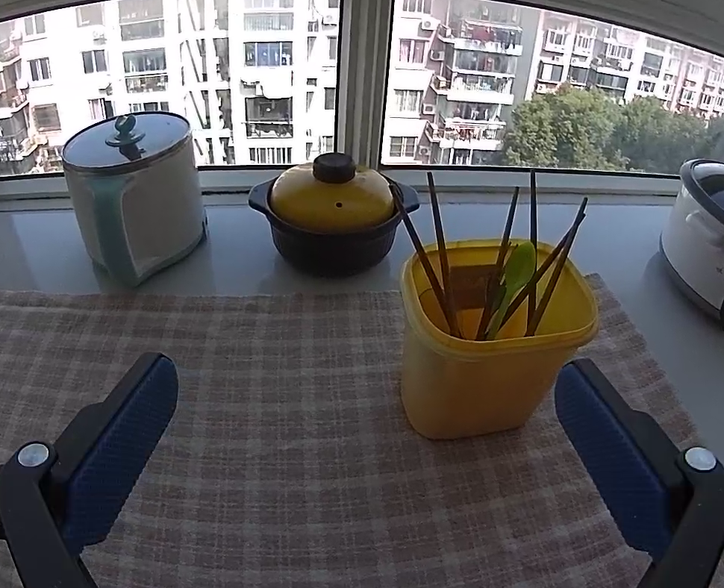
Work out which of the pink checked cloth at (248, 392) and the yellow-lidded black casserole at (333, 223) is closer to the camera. pink checked cloth
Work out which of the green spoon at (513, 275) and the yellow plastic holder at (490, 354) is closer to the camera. yellow plastic holder
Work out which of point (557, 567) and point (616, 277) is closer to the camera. point (557, 567)
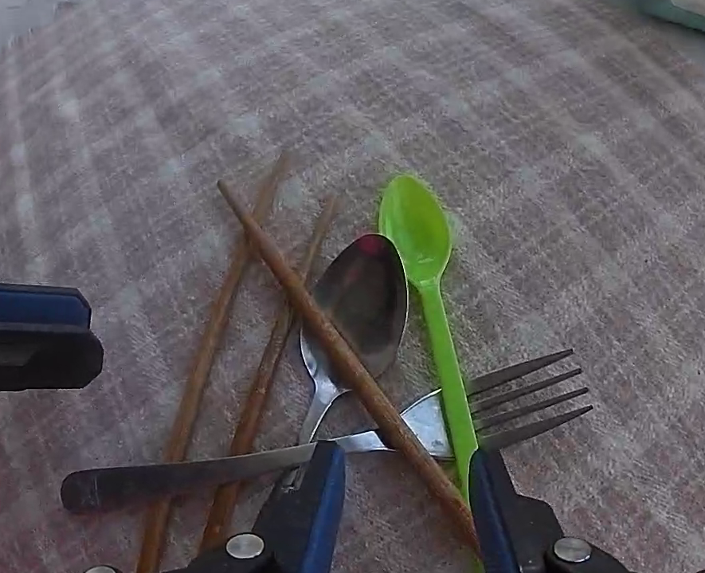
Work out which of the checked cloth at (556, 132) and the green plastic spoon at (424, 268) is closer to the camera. green plastic spoon
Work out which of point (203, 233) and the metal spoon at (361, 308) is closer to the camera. metal spoon at (361, 308)
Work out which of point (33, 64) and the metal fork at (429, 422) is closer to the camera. metal fork at (429, 422)
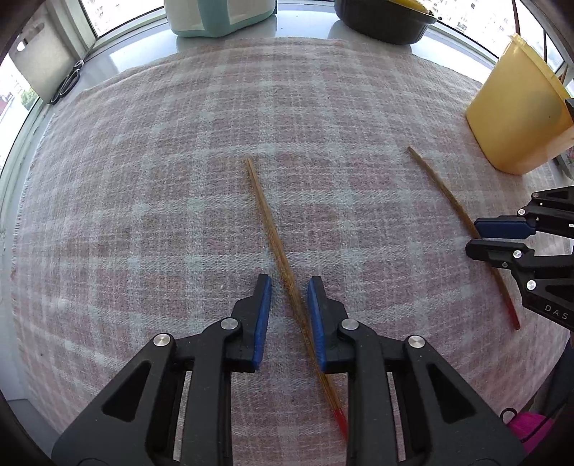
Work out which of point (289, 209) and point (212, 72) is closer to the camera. point (289, 209)
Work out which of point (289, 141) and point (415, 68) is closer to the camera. point (289, 141)
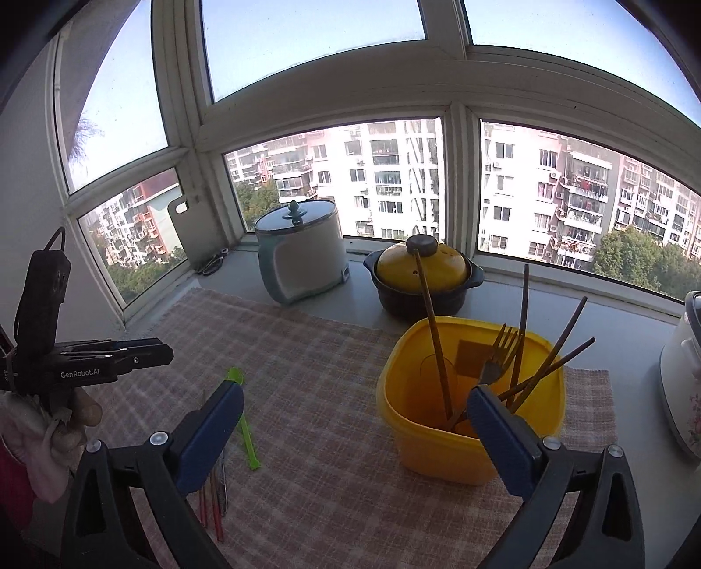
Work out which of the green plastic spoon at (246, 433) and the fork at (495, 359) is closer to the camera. fork
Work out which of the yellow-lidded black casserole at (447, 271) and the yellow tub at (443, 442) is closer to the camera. yellow tub
